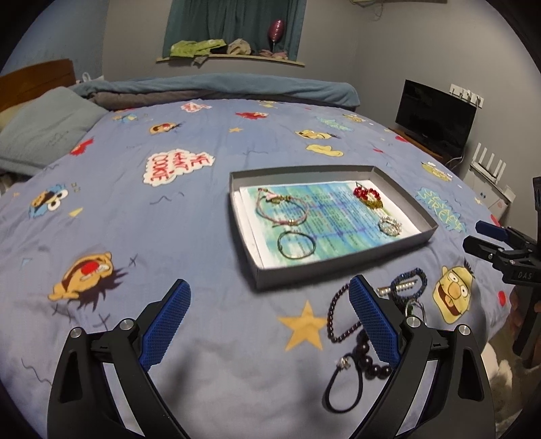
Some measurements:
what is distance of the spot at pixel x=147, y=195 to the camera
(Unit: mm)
approx. 300 mm
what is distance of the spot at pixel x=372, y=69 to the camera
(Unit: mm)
approx. 1667 mm
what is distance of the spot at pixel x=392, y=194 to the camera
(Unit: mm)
approx. 349 mm
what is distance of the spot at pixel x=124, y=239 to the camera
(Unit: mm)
approx. 229 mm
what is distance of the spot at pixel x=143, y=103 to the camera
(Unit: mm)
approx. 809 mm
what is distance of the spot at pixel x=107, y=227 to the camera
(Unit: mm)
approx. 238 mm
